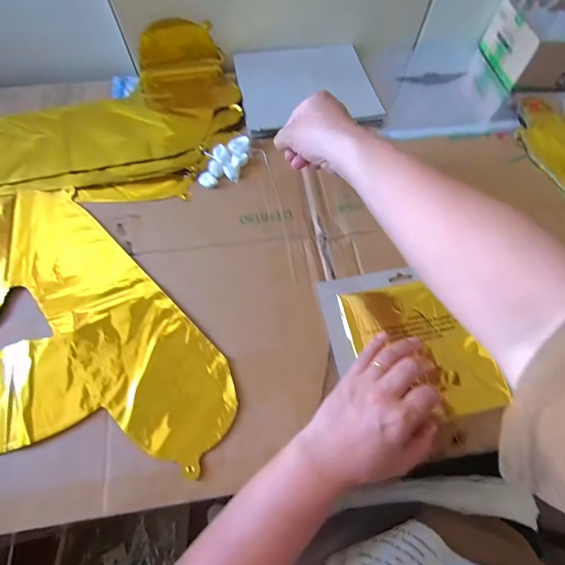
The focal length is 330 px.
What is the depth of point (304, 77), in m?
0.486
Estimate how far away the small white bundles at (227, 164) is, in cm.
43.4
